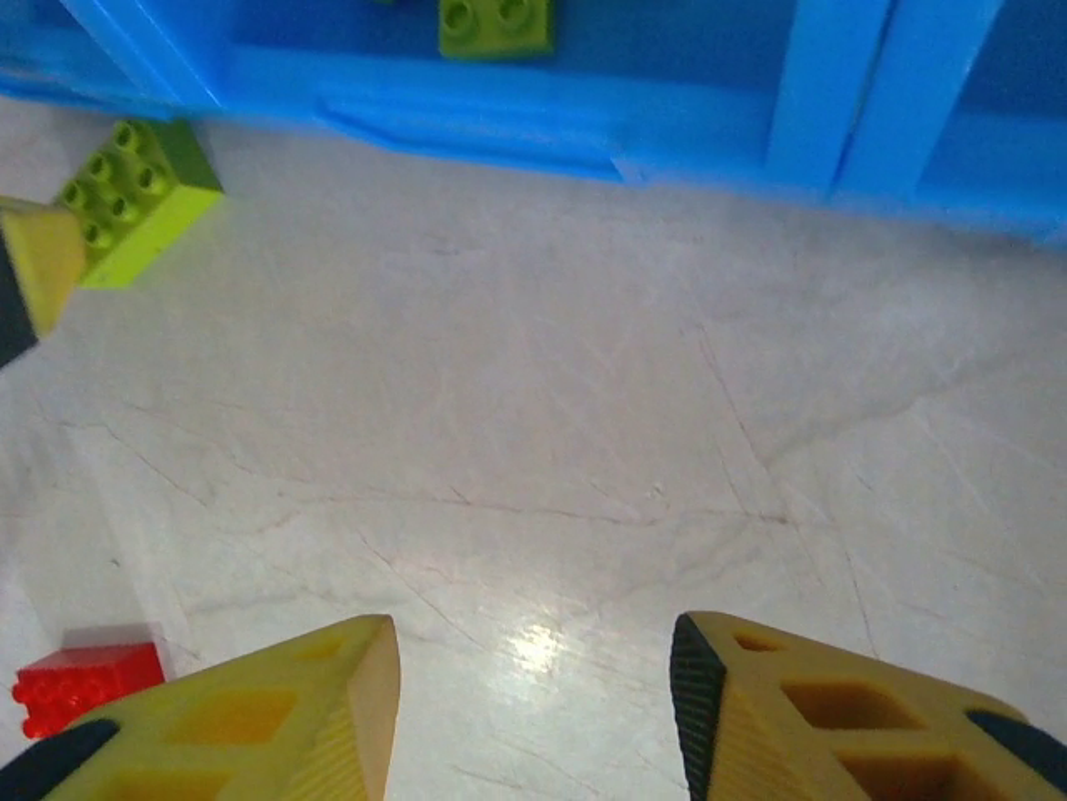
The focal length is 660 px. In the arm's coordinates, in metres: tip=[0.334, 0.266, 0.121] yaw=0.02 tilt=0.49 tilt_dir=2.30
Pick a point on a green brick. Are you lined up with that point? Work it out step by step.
Green brick: at (134, 201)
Spot straight below the gripper: (653, 489)
Error right in the image ≈ -0.170 m
Error up in the image ≈ 0.092 m
Image right, in the arm's axes = (cos(yaw), sin(yaw)) = (cos(0.02), sin(0.02)) = (1.000, 0.020)
Image up, in the arm's axes = (-sin(yaw), cos(yaw)) = (-0.020, 1.000)
Move = error right · image right + error up · image up = -0.170 · (1.000, 0.020) + 0.092 · (-0.020, 1.000) = (-0.172, 0.089) m
New position = tip + move = (0.334, 0.266) + (-0.172, 0.089) = (0.162, 0.355) m
Distance to move = √((-0.172)² + 0.089²) = 0.194 m
Lined up (within 0.02 m)? 0.194 ≥ 0.02, so no
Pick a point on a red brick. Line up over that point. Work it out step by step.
Red brick: at (84, 681)
Spot straight below the gripper: (653, 489)
Error right in the image ≈ -0.230 m
Error up in the image ≈ -0.093 m
Image right, in the arm's axes = (cos(yaw), sin(yaw)) = (cos(0.02), sin(0.02)) = (1.000, 0.020)
Image up, in the arm's axes = (-sin(yaw), cos(yaw)) = (-0.020, 1.000)
Move = error right · image right + error up · image up = -0.230 · (1.000, 0.020) + (-0.093) · (-0.020, 1.000) = (-0.228, -0.098) m
New position = tip + move = (0.334, 0.266) + (-0.228, -0.098) = (0.106, 0.168) m
Distance to move = √((-0.228)² + (-0.098)²) = 0.248 m
Lined up before the move (within 0.02 m)? 0.248 ≥ 0.02, so no
